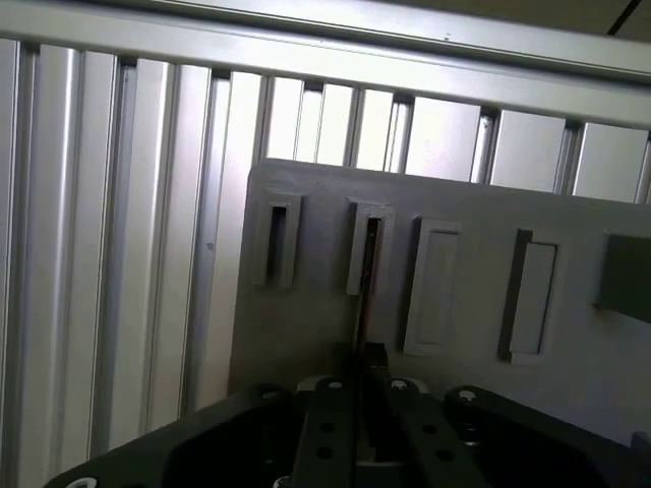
<question>The grey tray at <305, 325> or the point at <285, 398>, farther from camera?</question>
<answer>grey tray at <305, 325></answer>
<question>In the actual world, the point at <337, 165> is how far from the grey tray at <305, 325> in metres?</question>
<answer>0.071</answer>
<question>The slotted block at <353, 273> is how far from the camera in metres?</question>
<answer>0.160</answer>
<question>What distance separates the point at <354, 61> from the slotted block at <353, 273> in metres?</question>
<answer>0.091</answer>
<question>What's the spatial distance between the table at <123, 254> and the point at <285, 398> in metres?</question>
<answer>0.111</answer>
<question>How far is the point at <204, 412> to the point at <591, 89> in metres?</question>
<answer>0.202</answer>
